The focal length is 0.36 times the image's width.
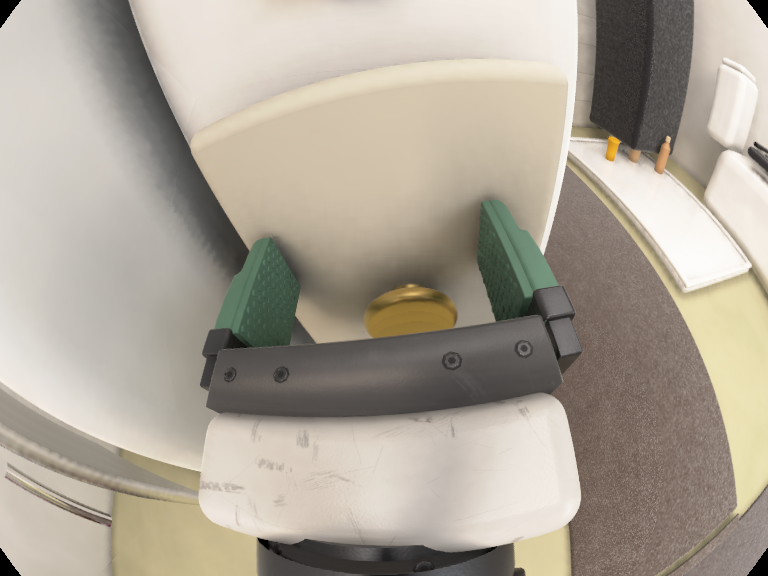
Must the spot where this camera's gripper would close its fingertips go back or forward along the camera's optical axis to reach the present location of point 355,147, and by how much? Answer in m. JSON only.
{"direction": "back", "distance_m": 0.035}

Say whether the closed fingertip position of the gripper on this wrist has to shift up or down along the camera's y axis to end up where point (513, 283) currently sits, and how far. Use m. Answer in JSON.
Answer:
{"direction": "down", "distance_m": 0.017}

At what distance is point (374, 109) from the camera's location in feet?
0.273

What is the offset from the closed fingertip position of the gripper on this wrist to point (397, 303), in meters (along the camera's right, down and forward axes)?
(0.008, 0.026, -0.007)

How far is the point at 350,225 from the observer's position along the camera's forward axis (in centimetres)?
12.3

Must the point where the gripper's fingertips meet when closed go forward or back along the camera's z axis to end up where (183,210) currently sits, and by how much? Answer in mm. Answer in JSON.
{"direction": "forward", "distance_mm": 37}

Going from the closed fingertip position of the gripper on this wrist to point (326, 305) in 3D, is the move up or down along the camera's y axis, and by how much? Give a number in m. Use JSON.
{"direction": "down", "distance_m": 0.030}

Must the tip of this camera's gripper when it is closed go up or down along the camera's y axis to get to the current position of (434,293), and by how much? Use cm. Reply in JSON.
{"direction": "down", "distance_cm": 2.1}

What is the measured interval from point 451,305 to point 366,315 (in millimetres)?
41

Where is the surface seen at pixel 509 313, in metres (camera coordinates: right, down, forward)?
(0.045, 0.009, 0.094)

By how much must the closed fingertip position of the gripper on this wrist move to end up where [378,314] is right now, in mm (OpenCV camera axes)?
(0, 31, -1)

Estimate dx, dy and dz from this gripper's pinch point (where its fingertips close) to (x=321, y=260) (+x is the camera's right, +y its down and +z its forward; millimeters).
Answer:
(-29, 5, 10)

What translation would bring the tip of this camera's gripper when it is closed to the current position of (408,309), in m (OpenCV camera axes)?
(0.014, 0.029, -0.004)

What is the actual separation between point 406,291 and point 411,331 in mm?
28

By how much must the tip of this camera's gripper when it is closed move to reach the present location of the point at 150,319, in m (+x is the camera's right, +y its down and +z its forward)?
(-0.143, 0.038, 0.000)

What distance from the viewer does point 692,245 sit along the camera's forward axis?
636 mm

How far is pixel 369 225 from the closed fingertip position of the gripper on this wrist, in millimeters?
12

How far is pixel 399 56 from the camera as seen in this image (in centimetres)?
10.1

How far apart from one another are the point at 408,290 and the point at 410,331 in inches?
1.12

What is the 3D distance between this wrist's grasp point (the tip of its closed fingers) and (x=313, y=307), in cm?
6.6
